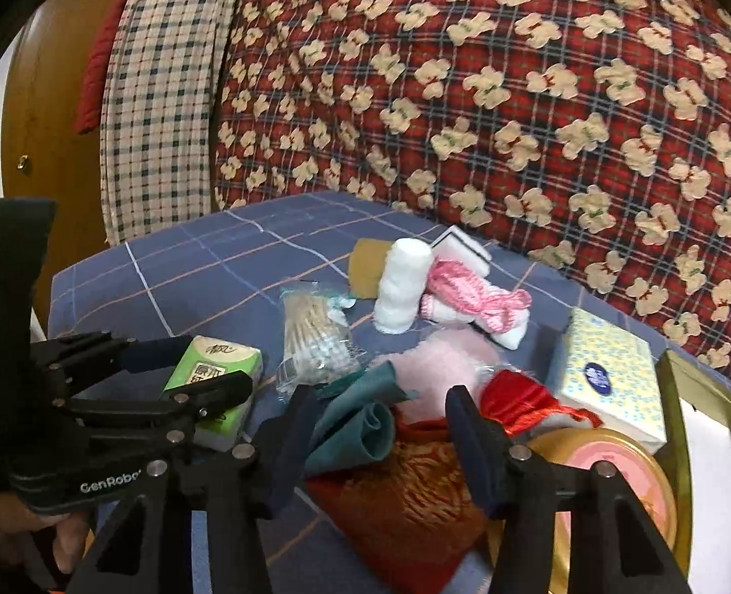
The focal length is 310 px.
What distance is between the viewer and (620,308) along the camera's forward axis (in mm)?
367

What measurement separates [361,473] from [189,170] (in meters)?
0.986

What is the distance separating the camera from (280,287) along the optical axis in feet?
0.946

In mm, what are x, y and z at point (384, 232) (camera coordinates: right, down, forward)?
(29, -96, 454)

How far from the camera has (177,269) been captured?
0.297 metres

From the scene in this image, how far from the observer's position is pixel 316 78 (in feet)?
1.720

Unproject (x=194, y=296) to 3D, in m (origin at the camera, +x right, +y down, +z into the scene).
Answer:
(-0.164, -0.002, 0.262)

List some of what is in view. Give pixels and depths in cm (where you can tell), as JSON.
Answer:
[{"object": "folded teal cloth", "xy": [361, 428], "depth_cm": 11.3}, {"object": "white gauze roll", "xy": [401, 289], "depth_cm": 22.8}, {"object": "round gold tin", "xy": [652, 485]}, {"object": "patterned tissue box", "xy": [610, 369], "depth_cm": 15.6}, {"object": "red brocade pouch", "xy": [416, 493], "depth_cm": 10.0}, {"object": "open gold box", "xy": [715, 468]}]

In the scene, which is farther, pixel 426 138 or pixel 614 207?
pixel 426 138

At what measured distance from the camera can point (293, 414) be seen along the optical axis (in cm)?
9.2

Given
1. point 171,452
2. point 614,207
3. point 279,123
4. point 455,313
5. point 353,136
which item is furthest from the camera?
point 279,123

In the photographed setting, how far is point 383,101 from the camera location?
0.471 meters

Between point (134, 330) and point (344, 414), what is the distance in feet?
0.690

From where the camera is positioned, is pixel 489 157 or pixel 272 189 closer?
pixel 489 157

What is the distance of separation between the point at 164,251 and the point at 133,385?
0.222 m

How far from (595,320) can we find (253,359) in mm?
271

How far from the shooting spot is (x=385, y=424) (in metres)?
0.118

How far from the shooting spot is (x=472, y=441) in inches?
3.16
